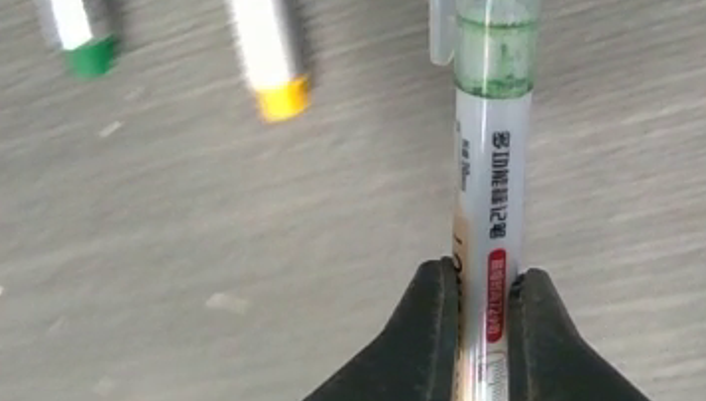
Estimate the distance from the camera to pixel 655,253.
A) 6.6 cm
B) 18.6 cm
C) 11.1 cm
D) 4.0 cm
Answer: B)
Estimate the distance from the camera to pixel 151,46.
A) 13.2 cm
B) 9.3 cm
C) 18.6 cm
Answer: C)
Which object has the greater depth, pixel 8,265 or pixel 617,151?
A) pixel 8,265
B) pixel 617,151
Answer: A)
I want to know how far pixel 693,155 is from pixel 151,46.
A) 6.9 cm
B) 19.4 cm
C) 11.5 cm
D) 32.7 cm
Answer: C)
Now find how far pixel 381,76 is from pixel 282,12.
Answer: 2.4 cm.
